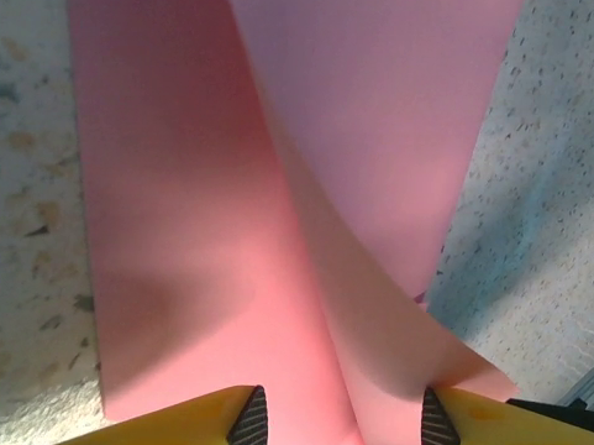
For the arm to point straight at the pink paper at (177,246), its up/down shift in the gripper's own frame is 31 mm up.
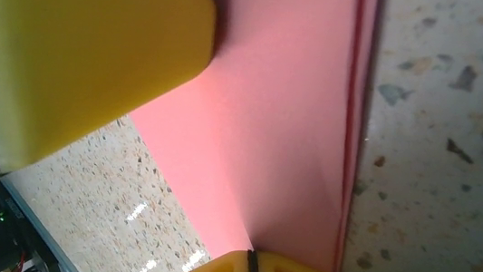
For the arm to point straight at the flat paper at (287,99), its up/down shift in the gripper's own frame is 50 mm up.
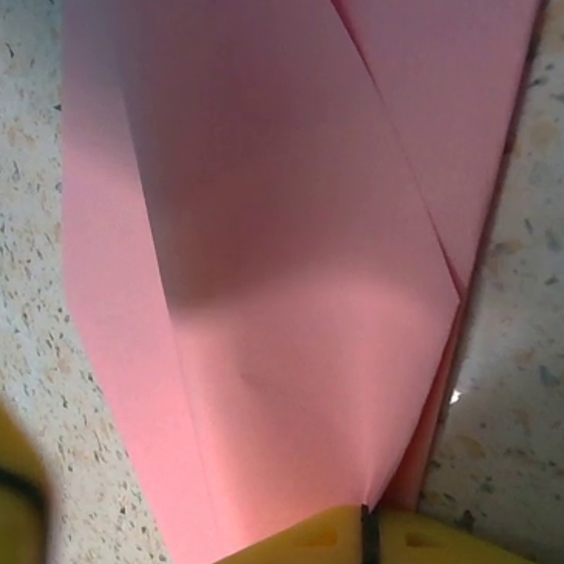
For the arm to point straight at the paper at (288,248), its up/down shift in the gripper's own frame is 44 mm up.
